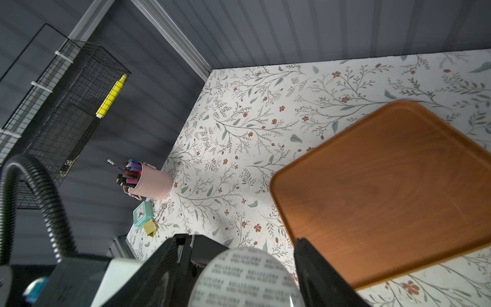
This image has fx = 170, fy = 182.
How far away is the tray at (x=385, y=185) from the hand's fingertips?
1. 12 inches 2. 8 inches
Answer:
1.
